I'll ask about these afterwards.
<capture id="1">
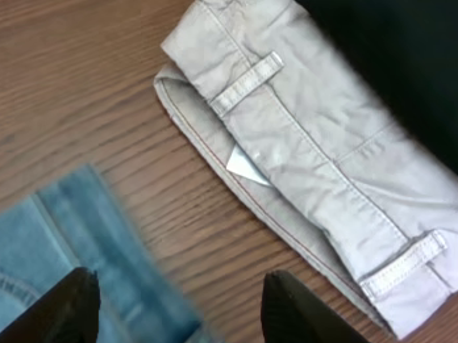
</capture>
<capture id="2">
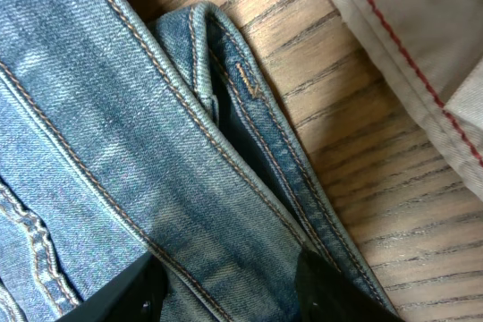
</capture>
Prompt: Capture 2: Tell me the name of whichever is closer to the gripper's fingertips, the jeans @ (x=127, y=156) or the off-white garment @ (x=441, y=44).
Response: The jeans

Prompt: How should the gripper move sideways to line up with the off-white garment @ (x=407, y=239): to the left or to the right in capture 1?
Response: Right

